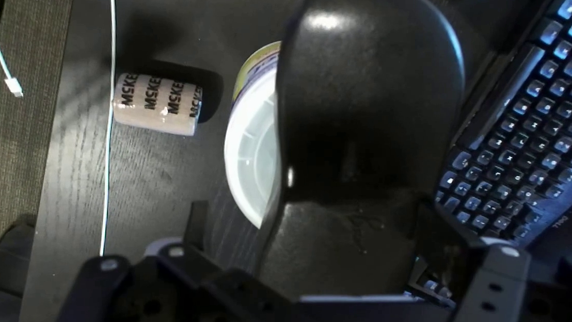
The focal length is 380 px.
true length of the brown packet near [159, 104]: 7.9cm
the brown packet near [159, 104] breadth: 5.0cm
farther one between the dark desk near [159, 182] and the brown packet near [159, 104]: The dark desk
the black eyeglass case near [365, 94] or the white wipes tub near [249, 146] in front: The black eyeglass case
